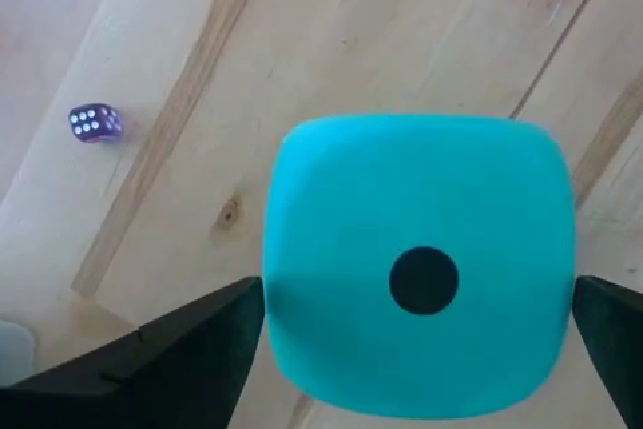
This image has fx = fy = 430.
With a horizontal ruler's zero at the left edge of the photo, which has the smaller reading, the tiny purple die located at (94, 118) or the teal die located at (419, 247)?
the tiny purple die

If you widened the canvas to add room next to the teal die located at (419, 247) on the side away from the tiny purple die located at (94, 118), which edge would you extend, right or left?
right

